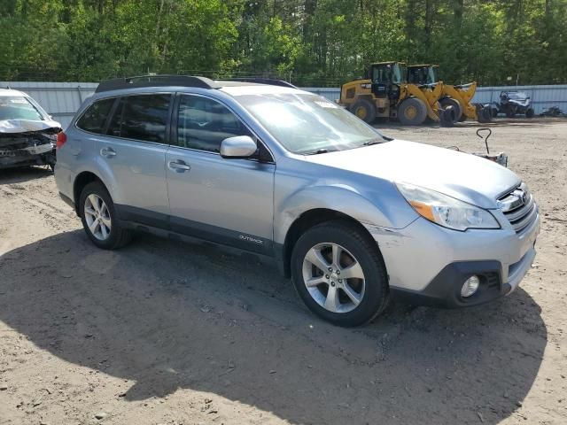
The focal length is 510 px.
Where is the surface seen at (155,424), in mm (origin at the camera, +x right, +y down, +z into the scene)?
(-708, 1174, 2836)

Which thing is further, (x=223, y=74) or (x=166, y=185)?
(x=223, y=74)

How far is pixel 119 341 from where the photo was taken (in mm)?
3742

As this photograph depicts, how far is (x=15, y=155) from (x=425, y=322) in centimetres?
863

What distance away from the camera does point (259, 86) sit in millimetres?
4898

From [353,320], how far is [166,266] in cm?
226

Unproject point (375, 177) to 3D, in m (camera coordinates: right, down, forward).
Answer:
(0.64, -0.24, 3.56)

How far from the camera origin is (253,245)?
13.8ft

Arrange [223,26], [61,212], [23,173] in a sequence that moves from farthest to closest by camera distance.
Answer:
[223,26]
[23,173]
[61,212]

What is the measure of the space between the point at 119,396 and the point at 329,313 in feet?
5.09

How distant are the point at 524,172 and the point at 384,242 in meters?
7.52

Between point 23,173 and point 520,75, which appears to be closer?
point 23,173

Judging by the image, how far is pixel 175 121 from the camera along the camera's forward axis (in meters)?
4.74

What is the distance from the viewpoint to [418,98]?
21250 millimetres

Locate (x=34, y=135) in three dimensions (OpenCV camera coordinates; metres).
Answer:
(-4.80, -1.49, 9.86)

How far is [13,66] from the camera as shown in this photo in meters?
22.1

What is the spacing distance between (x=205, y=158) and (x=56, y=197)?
4.96m

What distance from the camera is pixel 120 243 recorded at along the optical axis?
18.4ft

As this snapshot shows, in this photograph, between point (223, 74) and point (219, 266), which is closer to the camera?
point (219, 266)

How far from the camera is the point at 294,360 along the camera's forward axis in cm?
342

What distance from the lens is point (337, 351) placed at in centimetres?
351

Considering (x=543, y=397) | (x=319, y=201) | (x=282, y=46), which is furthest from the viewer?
(x=282, y=46)

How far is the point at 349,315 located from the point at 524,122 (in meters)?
23.5
